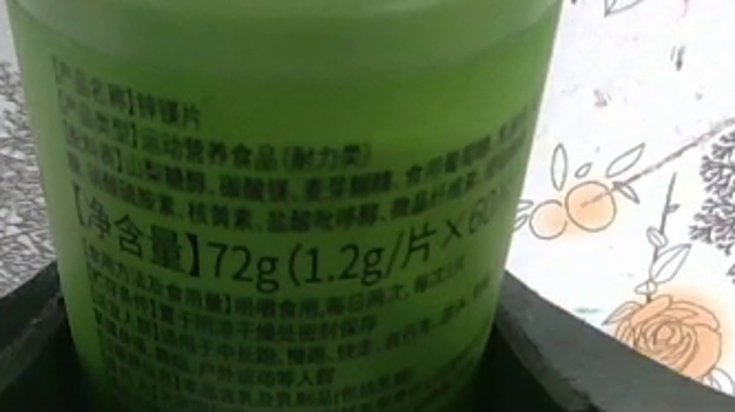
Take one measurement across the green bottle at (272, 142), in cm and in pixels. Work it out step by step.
True span ≈ 4.3 cm
Edge pixels: (39, 139), (528, 147)
Span in pixels = √((528 - 39)² + (147 - 139)²) = 489 px
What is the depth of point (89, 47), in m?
0.064
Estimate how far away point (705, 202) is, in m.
0.198
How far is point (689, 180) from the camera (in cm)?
19.7
